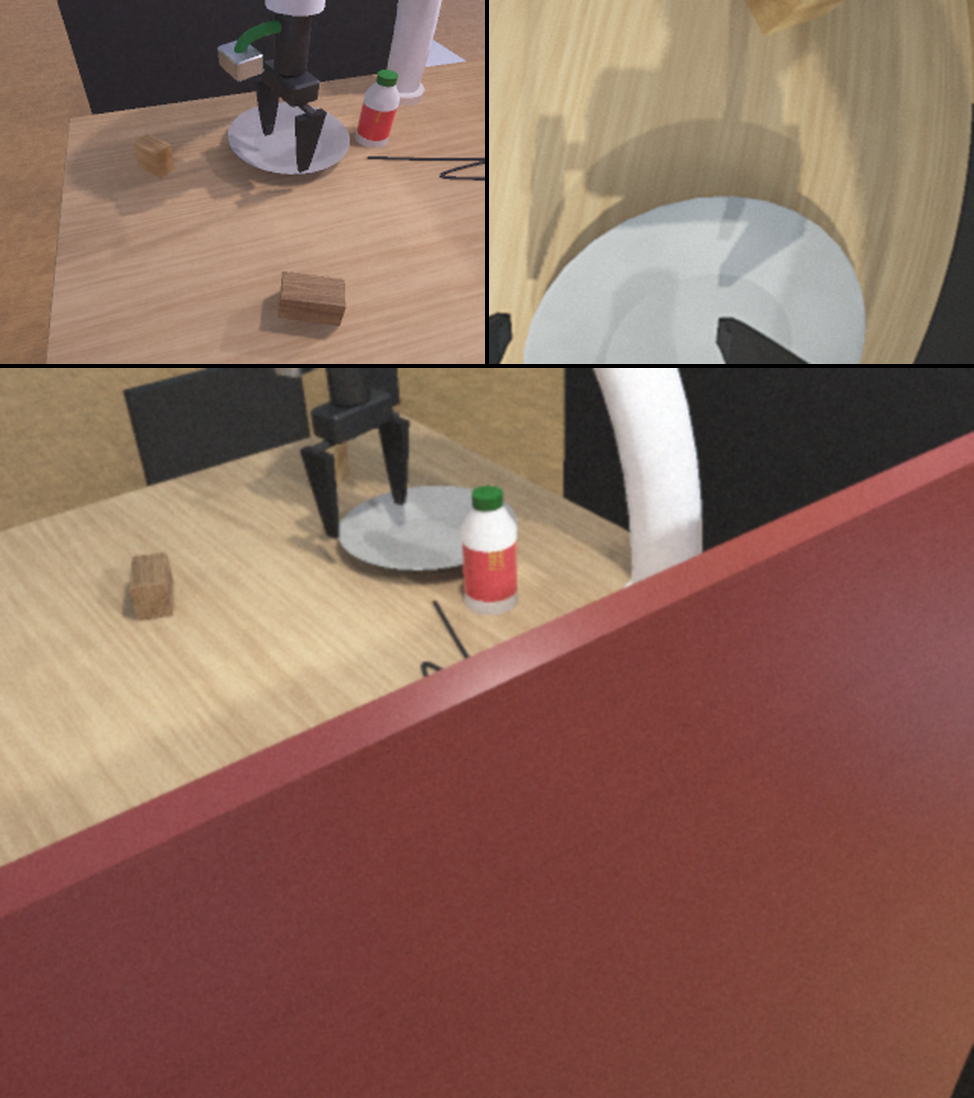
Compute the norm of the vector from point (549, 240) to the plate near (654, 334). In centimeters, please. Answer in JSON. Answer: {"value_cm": 7.7}
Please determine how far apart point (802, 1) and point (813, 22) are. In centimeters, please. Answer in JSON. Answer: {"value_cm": 6.2}
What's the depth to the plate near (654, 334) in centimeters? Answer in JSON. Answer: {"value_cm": 18.1}
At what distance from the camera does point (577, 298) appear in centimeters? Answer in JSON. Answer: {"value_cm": 15.6}
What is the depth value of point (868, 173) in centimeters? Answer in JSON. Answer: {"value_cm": 22.5}
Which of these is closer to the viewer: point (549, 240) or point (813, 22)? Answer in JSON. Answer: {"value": "point (549, 240)"}
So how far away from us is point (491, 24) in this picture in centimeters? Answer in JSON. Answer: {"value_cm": 15.1}
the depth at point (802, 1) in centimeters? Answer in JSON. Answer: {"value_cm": 15.4}
